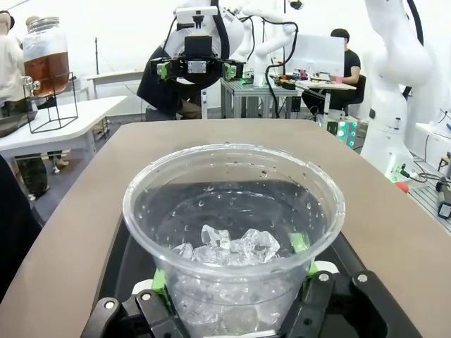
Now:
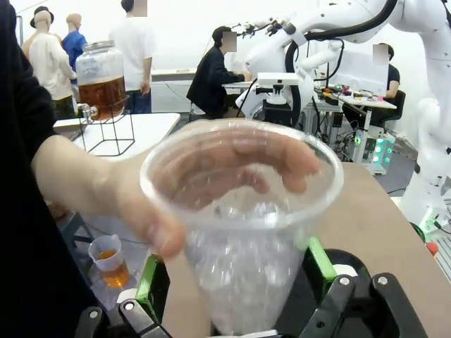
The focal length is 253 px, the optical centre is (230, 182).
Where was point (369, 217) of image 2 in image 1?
[320, 156]
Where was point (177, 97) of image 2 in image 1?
[135, 96]
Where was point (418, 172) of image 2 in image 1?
[373, 117]
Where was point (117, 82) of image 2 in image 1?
[60, 56]
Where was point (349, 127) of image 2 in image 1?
[308, 112]
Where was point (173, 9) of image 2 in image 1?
[130, 10]
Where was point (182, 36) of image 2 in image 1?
[139, 36]
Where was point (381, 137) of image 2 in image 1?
[343, 120]
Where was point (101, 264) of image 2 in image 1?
hidden
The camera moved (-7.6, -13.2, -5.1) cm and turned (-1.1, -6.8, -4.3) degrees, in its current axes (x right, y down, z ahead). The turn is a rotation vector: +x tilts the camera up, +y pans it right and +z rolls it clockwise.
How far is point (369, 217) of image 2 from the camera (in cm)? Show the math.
Same point in image 1: (320, 156)
Lens distortion: too large to triangulate
Depth ~ 54.2 cm
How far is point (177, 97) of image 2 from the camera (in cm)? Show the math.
Same point in image 1: (135, 96)
Lens distortion: too large to triangulate
Depth ~ 357.7 cm
